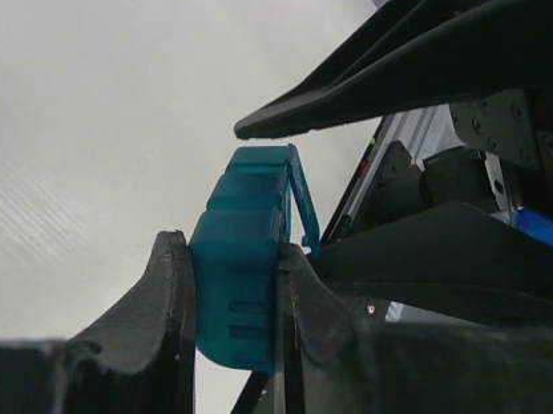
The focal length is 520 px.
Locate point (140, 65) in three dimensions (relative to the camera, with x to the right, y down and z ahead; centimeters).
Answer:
(-11.5, -11.9, 42.8)

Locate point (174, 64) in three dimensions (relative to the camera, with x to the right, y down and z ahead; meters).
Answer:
(-0.091, -0.128, 0.456)

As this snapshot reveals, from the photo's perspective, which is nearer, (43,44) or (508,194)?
(508,194)

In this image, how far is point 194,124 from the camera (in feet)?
1.50

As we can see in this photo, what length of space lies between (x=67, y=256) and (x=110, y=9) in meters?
0.21

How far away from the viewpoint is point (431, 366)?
0.04 m

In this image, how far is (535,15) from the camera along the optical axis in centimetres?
10.5

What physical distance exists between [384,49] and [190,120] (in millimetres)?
314

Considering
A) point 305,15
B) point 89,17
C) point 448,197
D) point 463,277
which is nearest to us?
point 463,277

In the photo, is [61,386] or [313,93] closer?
[61,386]

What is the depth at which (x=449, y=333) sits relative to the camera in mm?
37

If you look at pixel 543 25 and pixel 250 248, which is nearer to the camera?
pixel 543 25

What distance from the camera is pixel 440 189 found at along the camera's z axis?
540 millimetres

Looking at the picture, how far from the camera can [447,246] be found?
0.18 metres

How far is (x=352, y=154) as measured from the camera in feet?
2.04

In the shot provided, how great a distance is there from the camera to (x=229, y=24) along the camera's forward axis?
0.52 meters

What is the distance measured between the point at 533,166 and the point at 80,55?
34.1 cm

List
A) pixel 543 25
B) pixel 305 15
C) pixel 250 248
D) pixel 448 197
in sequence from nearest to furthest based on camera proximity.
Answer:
1. pixel 543 25
2. pixel 250 248
3. pixel 448 197
4. pixel 305 15

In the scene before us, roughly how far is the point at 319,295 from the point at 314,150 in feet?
1.57

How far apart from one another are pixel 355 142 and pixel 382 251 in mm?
455

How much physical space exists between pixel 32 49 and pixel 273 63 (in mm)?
261

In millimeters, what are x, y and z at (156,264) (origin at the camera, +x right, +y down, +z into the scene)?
(-27, 13, 117)

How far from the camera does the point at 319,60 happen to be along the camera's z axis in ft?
2.02
